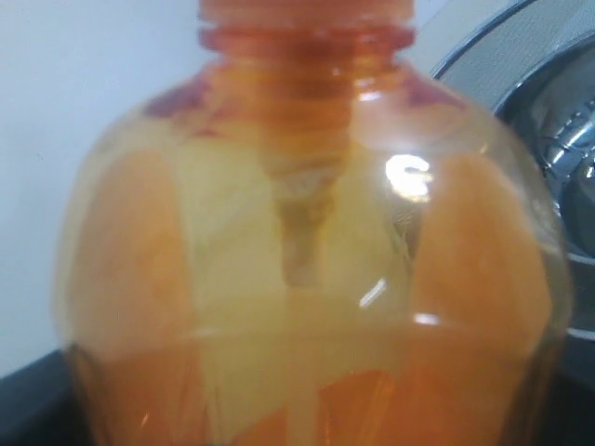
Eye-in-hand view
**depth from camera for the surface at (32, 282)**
From where the picture was taken, the surface at (32, 282) is about 43.4 centimetres away.

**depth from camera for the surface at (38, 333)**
From where the picture was taken, the surface at (38, 333) is about 45.6 centimetres away.

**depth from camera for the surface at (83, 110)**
From where the picture was taken, the surface at (83, 110) is about 38.5 centimetres away.

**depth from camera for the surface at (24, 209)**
From where the picture was taken, the surface at (24, 209) is about 40.4 centimetres away.

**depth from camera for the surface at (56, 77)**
From where the picture was taken, the surface at (56, 77) is about 36.7 centimetres away.

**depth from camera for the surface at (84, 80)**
From where the picture was taken, the surface at (84, 80) is about 37.5 centimetres away.

